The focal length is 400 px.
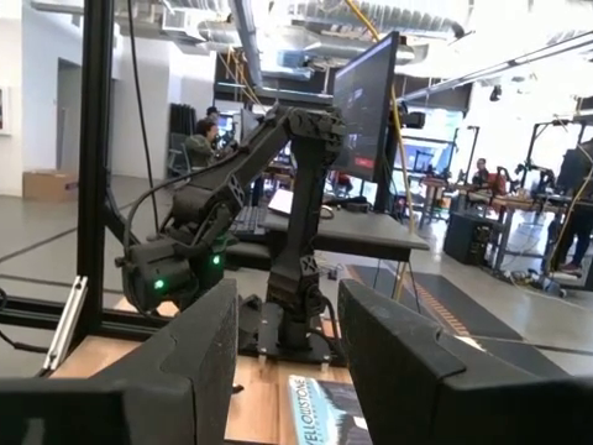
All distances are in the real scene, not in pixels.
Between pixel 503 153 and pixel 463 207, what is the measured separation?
93.1 centimetres

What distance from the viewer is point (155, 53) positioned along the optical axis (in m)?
5.234

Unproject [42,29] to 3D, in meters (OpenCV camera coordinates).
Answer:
(-3.220, -2.461, 4.722)

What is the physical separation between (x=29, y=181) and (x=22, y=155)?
0.338m

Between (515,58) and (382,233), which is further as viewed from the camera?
(515,58)

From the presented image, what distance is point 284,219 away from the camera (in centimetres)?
122.5

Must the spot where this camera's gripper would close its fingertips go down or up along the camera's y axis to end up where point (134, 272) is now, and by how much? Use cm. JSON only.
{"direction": "down", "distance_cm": 3.9}

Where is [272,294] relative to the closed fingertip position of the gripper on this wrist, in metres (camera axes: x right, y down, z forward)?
(-0.043, 0.107, 0.587)

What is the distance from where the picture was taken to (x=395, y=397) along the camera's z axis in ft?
0.240

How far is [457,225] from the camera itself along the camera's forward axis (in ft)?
16.098

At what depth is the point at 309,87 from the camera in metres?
5.453

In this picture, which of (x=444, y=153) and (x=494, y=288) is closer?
(x=494, y=288)

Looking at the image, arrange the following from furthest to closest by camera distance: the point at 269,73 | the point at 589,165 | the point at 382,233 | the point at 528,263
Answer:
the point at 269,73 → the point at 528,263 → the point at 589,165 → the point at 382,233

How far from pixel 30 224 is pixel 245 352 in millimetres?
4258

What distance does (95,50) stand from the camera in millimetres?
563

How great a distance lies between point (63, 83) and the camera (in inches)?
203.85

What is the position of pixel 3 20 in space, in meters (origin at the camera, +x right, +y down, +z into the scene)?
(-3.471, -2.400, 4.352)

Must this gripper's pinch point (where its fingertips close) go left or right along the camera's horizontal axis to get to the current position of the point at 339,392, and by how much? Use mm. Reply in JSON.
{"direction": "right", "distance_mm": 65}

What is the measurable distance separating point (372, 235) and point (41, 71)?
5.465 m

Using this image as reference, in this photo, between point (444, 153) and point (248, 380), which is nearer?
point (248, 380)

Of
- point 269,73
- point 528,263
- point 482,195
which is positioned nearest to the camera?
point 528,263

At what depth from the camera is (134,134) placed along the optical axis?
5.234m

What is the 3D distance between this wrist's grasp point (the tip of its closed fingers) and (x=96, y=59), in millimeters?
605

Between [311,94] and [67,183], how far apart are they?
3449mm

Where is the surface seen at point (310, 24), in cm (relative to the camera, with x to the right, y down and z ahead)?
(16.6, -246.1, 498.0)

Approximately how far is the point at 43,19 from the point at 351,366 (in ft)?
20.378

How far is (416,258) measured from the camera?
474.8cm
